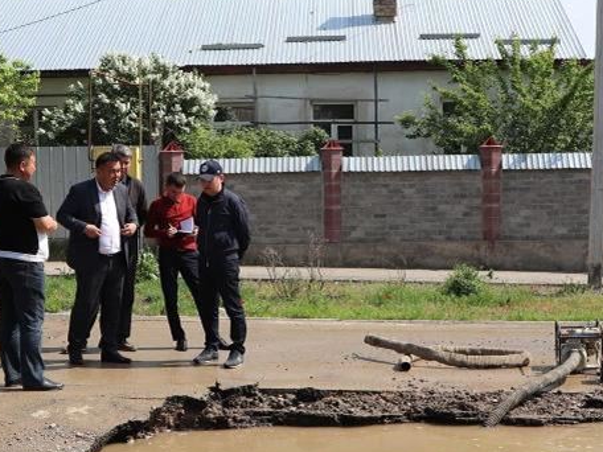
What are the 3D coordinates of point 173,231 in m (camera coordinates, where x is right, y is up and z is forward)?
(-1.12, -0.05, 9.50)

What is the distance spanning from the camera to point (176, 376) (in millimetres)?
8335

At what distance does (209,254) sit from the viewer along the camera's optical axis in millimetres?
8772

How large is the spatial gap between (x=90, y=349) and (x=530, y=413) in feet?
13.7

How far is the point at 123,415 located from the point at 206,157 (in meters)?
12.7

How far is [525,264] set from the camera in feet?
59.8

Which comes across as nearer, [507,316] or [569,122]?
[507,316]

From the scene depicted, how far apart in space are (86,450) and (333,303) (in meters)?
6.76

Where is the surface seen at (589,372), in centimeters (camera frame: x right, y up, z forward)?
(232, -118, 858)

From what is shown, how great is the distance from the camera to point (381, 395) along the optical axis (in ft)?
25.2

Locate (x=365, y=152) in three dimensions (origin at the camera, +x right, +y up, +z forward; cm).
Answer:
(149, 170, 2494)

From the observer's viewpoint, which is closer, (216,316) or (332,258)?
(216,316)

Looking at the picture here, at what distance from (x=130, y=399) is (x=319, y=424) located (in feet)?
4.31

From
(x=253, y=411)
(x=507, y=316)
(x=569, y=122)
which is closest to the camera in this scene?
(x=253, y=411)

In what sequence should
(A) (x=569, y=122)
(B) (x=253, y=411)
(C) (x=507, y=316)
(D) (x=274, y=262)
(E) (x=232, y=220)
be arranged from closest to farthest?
(B) (x=253, y=411)
(E) (x=232, y=220)
(C) (x=507, y=316)
(D) (x=274, y=262)
(A) (x=569, y=122)

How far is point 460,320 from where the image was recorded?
1171cm

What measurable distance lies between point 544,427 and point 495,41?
685 inches

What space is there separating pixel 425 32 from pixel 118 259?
1815 centimetres

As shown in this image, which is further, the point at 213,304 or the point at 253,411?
the point at 213,304

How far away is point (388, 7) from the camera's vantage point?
26540 mm

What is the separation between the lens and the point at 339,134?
25.2m

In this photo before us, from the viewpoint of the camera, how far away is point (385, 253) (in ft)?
60.7

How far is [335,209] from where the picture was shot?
1849cm
